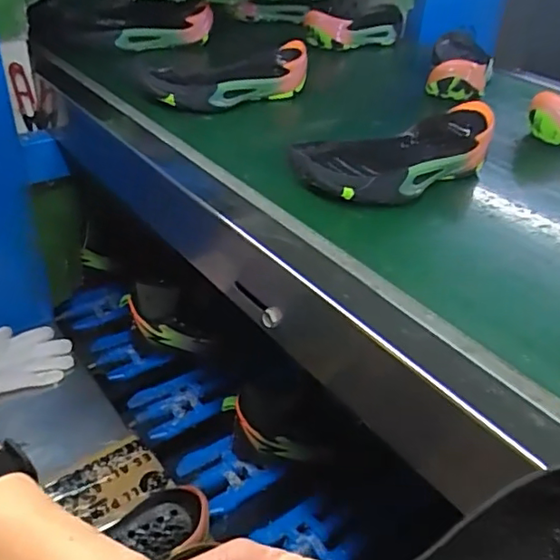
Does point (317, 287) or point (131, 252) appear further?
point (131, 252)

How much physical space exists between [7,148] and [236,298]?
478 millimetres

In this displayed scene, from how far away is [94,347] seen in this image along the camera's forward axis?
923mm

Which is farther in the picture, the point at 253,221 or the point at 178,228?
the point at 178,228

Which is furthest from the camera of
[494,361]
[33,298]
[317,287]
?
[33,298]

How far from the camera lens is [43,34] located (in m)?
0.87

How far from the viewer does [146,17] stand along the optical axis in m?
0.93

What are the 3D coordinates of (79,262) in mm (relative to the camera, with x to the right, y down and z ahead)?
(-357, -31, 1009)

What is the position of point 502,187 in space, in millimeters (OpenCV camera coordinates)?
(253, -105, 645)

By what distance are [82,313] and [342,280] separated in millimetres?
692

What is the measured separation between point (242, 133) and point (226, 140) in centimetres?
2.7

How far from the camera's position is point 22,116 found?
0.78 meters

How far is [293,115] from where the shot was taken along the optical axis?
75.0 cm

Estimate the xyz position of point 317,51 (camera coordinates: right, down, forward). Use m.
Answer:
(0.063, -0.386, 0.958)

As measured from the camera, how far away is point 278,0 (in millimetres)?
982

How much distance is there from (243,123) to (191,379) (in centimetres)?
40.0

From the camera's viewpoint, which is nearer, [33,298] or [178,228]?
[178,228]

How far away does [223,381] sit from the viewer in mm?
878

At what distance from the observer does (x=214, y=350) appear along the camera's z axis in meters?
0.88

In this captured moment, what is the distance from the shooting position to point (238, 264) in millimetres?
487

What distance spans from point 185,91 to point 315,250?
1.071 feet

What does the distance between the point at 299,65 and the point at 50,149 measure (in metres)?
0.36

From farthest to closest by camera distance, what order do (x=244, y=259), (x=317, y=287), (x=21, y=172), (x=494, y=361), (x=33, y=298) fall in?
(x=33, y=298) > (x=21, y=172) > (x=244, y=259) > (x=317, y=287) > (x=494, y=361)
